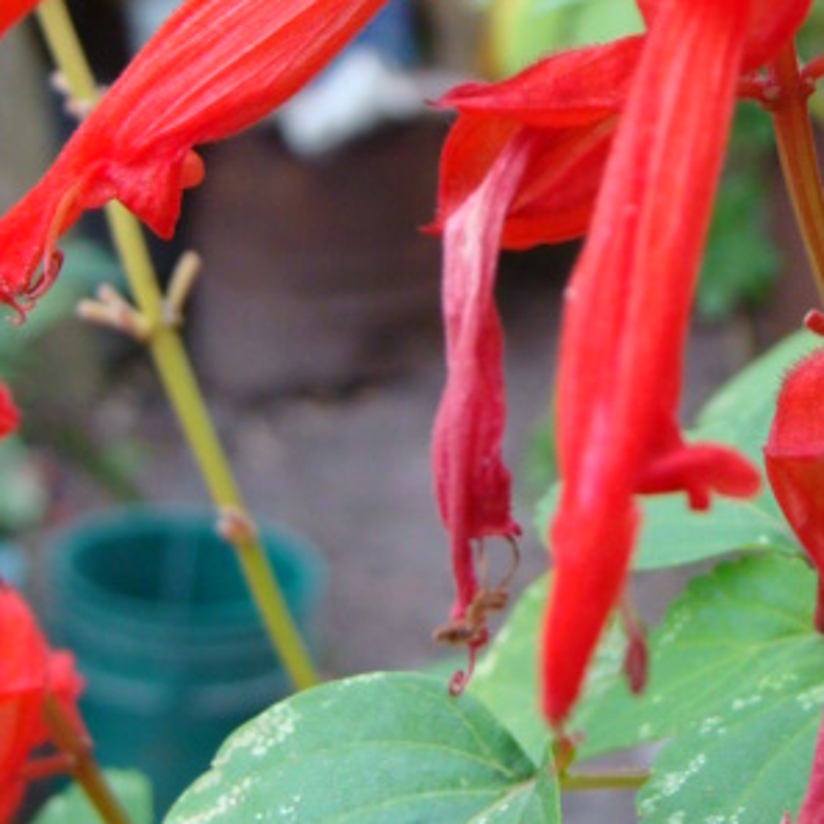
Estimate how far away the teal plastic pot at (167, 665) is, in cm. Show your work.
Opposite edges: (156, 509), (158, 821)
Actual span ≈ 9.9 cm
Span in pixels = √((158 - 156)² + (821 - 509)²) = 312 px
Focal length ≈ 1970 px
Depth = focal length · actual span / span in pixels = 1970 · 9.9 / 312 = 62.5 cm
